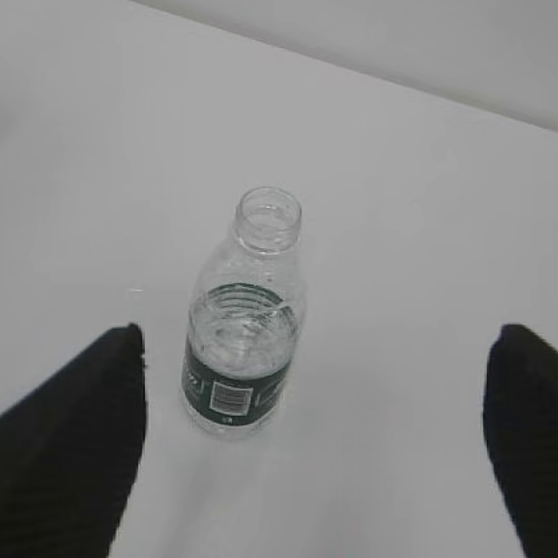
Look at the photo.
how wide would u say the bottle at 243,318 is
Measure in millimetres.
approx. 57 millimetres

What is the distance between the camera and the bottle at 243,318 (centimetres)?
approx. 31.6 centimetres

